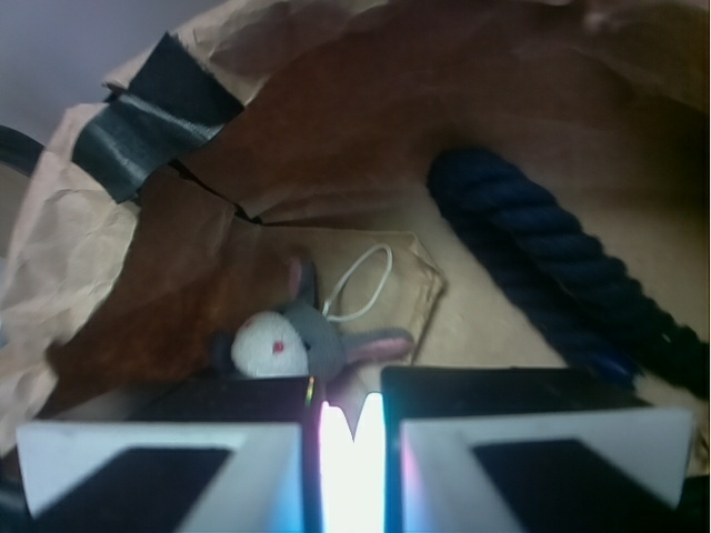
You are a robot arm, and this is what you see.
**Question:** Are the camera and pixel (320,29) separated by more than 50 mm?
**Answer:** yep

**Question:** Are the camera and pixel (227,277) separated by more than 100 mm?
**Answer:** yep

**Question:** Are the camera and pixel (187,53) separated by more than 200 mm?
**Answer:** nope

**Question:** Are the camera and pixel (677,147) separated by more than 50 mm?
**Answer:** yep

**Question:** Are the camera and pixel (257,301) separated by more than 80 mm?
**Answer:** yep

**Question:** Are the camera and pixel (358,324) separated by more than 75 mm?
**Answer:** yep

